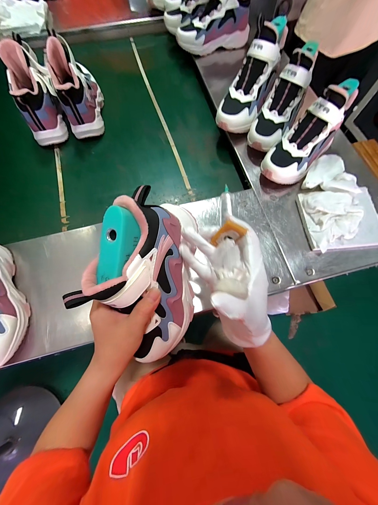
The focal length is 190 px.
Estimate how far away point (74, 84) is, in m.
0.471
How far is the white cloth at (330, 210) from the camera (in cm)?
42.0
